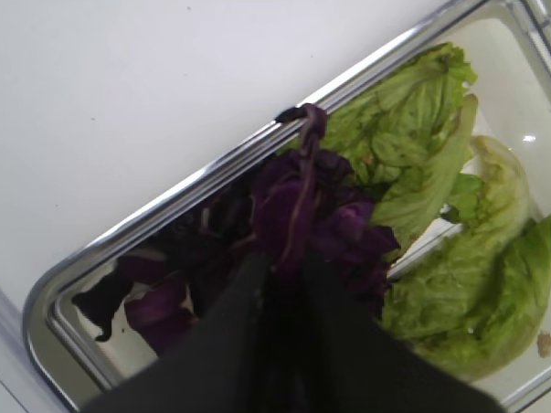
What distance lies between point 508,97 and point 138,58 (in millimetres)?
158

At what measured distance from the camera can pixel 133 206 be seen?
0.194 m

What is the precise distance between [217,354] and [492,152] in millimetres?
165

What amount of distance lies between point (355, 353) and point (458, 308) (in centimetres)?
14.0

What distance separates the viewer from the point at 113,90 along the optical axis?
0.184 meters

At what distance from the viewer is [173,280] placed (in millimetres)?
182

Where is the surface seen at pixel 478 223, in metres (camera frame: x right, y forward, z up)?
(0.091, 0.201, -0.007)

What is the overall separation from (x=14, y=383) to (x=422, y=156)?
199 millimetres

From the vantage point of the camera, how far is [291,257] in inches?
4.31

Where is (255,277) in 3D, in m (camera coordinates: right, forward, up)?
(-0.005, 0.102, -0.016)

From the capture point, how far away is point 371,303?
0.193m

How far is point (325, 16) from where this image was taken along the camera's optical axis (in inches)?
7.35

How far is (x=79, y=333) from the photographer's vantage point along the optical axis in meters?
0.155

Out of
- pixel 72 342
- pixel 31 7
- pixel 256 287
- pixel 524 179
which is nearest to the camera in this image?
pixel 256 287

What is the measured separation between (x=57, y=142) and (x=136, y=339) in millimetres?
91

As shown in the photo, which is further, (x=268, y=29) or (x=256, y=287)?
(x=268, y=29)

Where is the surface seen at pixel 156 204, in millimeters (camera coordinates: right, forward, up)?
(-45, 170, 1)

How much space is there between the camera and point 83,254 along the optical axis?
0.170m

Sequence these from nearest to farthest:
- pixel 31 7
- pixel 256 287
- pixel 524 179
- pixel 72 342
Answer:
pixel 256 287 → pixel 72 342 → pixel 31 7 → pixel 524 179

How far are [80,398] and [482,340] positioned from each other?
0.161 m

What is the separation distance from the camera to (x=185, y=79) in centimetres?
18.6

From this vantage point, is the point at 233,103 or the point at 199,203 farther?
the point at 233,103

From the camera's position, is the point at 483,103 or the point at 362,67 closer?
the point at 362,67
